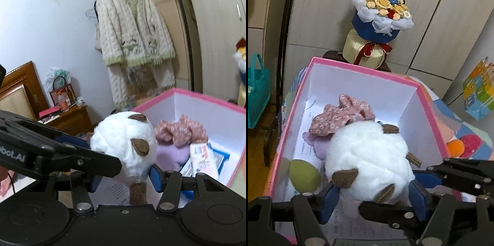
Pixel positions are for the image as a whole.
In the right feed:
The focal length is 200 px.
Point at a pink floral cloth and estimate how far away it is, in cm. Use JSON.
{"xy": [340, 119], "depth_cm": 26.1}
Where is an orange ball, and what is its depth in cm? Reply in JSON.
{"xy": [456, 148], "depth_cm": 41.6}
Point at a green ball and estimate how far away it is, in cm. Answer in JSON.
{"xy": [304, 175], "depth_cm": 24.5}
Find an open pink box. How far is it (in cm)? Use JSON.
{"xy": [426, 112], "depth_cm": 32.2}
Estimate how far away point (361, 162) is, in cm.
14.8
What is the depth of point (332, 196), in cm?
12.8
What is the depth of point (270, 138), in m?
0.961
